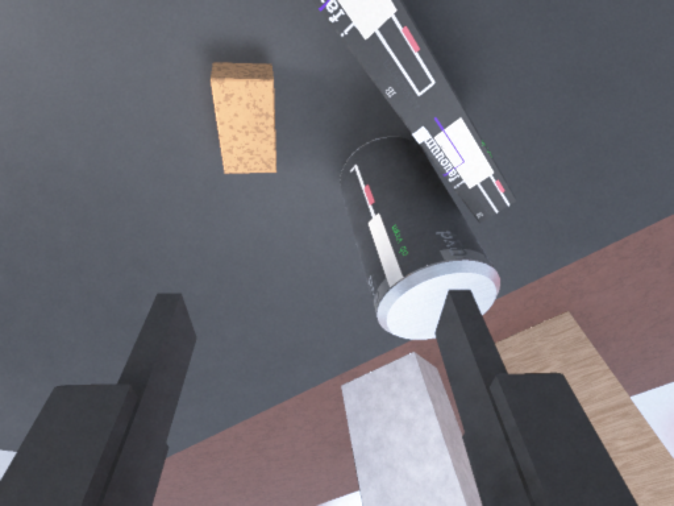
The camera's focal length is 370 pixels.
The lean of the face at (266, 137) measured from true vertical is 90 degrees.
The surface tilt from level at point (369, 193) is 90 degrees.
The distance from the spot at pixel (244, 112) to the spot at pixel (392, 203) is 9.5 centimeters.
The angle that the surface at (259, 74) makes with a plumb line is 2 degrees.
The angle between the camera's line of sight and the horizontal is 43 degrees.
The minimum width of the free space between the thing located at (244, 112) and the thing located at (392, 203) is 4.8 centimeters.
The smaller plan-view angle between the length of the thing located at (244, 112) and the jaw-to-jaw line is 87 degrees.
